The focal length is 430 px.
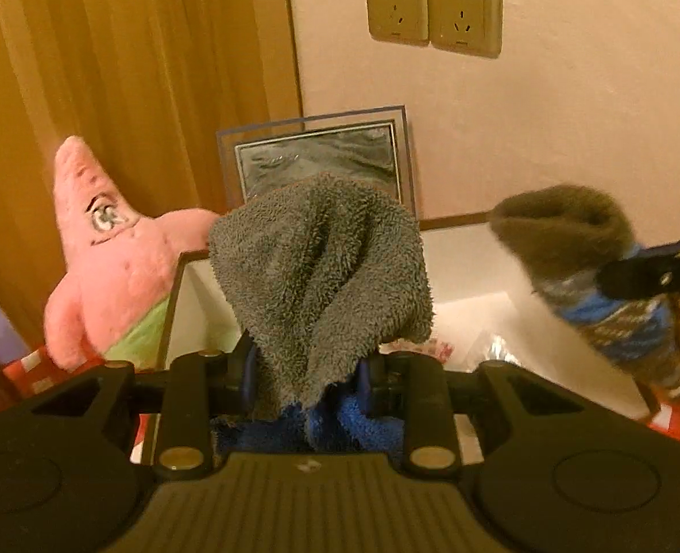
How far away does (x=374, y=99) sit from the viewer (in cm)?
52.0

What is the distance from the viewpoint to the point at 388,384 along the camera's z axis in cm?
9.9

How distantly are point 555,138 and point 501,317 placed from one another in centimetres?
19.7

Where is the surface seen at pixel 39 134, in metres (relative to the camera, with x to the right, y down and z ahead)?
(-0.311, -0.141, 0.347)

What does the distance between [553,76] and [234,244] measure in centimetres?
36.9

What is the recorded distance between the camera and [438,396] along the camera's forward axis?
8.3 centimetres

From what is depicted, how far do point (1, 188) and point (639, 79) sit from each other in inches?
24.93

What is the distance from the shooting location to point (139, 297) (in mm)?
357

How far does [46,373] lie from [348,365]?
0.46m

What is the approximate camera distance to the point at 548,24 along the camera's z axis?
0.32 m

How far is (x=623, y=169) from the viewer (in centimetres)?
34.5

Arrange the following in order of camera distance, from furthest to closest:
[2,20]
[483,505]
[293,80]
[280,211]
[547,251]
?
[293,80] > [2,20] > [547,251] > [280,211] > [483,505]

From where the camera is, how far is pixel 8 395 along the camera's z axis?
1.022 ft

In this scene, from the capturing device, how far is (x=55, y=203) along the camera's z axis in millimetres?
373

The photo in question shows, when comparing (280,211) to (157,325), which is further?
(157,325)

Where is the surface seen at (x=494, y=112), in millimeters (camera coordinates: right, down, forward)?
(169, -171, 417)

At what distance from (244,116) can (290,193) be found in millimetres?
470

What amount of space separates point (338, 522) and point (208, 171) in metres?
0.55

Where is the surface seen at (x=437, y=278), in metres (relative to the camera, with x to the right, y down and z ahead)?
(0.102, 0.003, 0.439)

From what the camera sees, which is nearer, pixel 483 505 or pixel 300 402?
pixel 483 505

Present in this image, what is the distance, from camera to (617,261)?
17.0 centimetres

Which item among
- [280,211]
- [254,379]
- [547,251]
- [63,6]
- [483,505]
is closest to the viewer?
[483,505]

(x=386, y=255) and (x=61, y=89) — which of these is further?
(x=61, y=89)
